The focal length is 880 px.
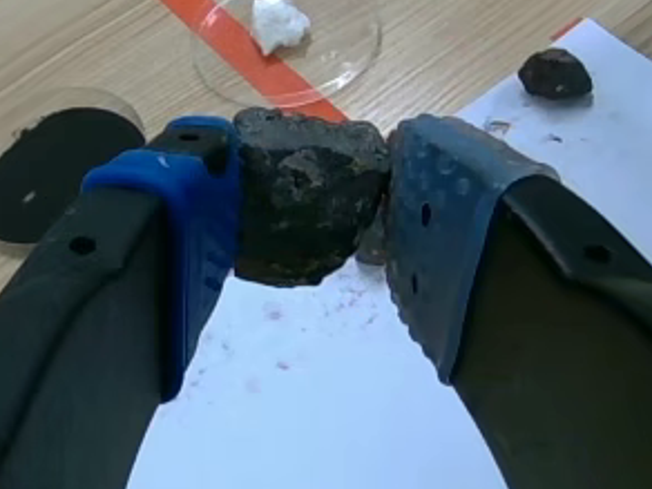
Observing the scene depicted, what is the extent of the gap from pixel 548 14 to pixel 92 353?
36.3 cm

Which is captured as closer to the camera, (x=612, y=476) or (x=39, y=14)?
(x=612, y=476)

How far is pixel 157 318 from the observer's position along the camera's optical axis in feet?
0.389

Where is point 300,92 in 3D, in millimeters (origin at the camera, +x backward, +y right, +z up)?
(-403, -12, 70)

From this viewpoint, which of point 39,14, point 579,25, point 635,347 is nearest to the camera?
point 635,347

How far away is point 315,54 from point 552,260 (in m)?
0.325

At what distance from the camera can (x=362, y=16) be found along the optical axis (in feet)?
1.397

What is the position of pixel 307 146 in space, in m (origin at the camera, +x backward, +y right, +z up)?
(-0.151, -0.003, 0.017)

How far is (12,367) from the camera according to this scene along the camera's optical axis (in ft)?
0.268

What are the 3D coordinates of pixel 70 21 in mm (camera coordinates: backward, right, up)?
(-449, -136, 119)

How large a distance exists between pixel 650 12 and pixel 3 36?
1.059 ft

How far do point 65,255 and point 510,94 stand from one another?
0.315 metres

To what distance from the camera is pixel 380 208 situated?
0.516 feet

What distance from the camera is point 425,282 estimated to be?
0.139 metres

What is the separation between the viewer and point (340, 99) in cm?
39.9

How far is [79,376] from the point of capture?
0.091 meters

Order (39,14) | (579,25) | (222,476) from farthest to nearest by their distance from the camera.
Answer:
1. (39,14)
2. (579,25)
3. (222,476)

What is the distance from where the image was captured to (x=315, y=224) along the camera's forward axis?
151 mm

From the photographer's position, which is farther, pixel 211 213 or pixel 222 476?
pixel 222 476

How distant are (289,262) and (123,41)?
31.6cm

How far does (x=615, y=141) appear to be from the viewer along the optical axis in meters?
0.369

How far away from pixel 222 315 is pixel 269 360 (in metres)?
0.027
